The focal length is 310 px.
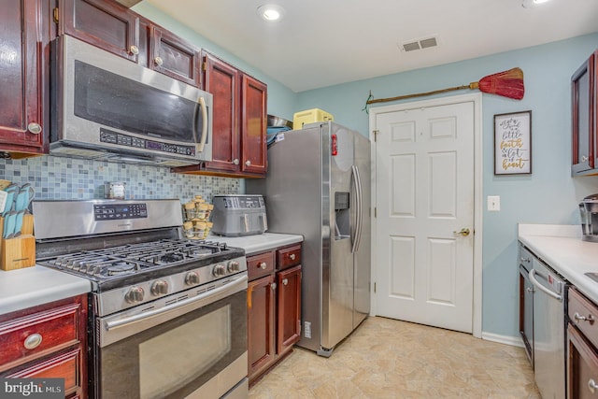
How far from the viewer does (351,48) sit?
255cm

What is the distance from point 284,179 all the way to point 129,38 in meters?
1.35

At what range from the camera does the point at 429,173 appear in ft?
9.52

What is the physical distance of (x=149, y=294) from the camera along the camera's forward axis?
124cm

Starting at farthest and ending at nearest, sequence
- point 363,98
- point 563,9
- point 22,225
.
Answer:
point 363,98, point 563,9, point 22,225

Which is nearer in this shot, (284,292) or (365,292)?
(284,292)

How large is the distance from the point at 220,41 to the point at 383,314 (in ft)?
9.42

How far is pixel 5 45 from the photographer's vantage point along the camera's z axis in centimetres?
117

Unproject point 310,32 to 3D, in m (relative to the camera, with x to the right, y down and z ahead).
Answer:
(0.09, -1.23, 2.30)

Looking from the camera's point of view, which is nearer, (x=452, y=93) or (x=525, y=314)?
(x=525, y=314)

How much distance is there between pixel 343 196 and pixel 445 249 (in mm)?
1120

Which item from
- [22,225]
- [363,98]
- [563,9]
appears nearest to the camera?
[22,225]

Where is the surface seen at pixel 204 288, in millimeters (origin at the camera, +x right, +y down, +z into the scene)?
(-447, 419, 1479)

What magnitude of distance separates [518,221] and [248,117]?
2.33 meters

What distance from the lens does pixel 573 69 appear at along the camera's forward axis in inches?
94.3

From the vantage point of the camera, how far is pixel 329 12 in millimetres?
2055

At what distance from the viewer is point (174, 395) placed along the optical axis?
134 centimetres

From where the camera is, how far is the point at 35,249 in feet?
4.45

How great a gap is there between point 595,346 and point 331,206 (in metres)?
1.55

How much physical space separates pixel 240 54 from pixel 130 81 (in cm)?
139

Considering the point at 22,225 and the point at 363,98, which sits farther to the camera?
the point at 363,98

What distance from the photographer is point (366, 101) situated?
320 centimetres

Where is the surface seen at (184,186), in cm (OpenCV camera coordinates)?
(-83, -9, 228)
